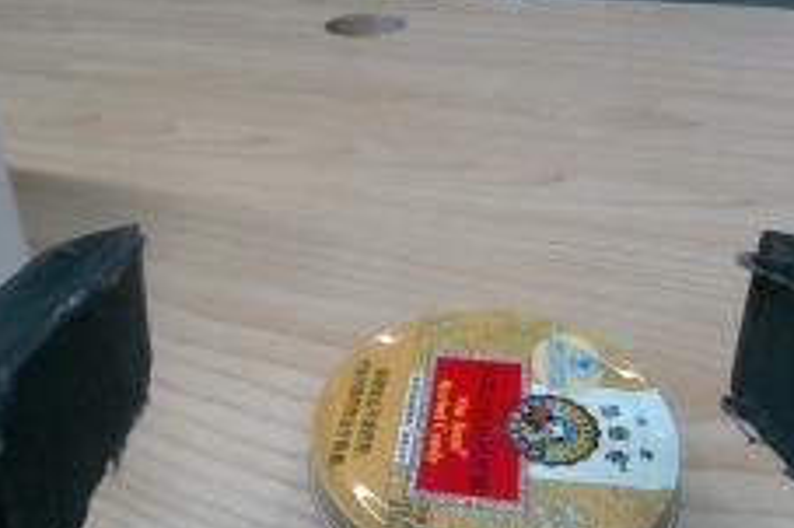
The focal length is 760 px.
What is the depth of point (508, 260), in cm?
24.0
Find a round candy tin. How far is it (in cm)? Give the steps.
Location: (498, 452)
Edges: (313, 482), (676, 482)
Span in the image = 676 - 313 = 363 px
Real span ~ 6.5 cm
Distance = focal length * real span / span in the image = 760 * 6.5 / 363 = 13.6 cm
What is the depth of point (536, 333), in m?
0.170
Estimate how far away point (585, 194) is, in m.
0.273
